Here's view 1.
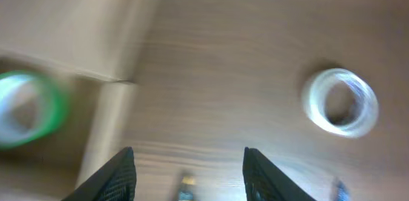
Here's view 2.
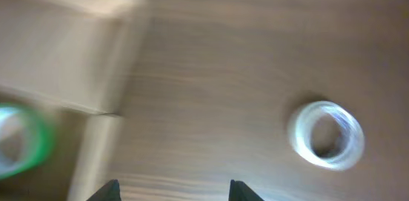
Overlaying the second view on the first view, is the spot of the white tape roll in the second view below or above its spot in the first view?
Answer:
below
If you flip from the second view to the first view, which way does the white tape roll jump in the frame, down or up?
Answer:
up
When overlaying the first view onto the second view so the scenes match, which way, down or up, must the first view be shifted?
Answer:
down
